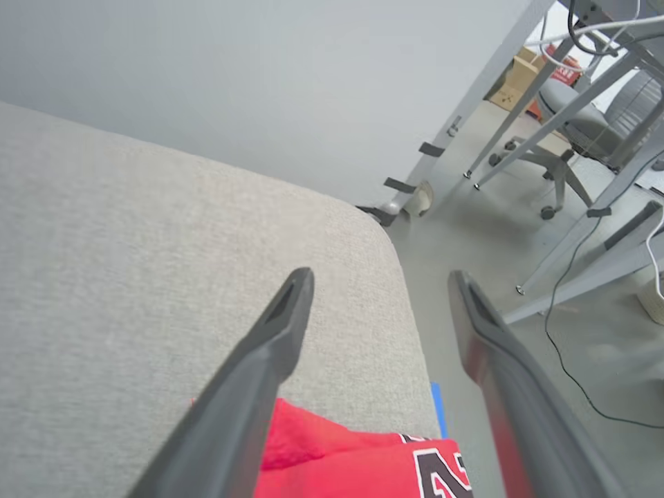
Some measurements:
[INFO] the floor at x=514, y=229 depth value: 1299 mm
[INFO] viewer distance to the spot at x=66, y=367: 204 mm
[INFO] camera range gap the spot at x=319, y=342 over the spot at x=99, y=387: 79 mm
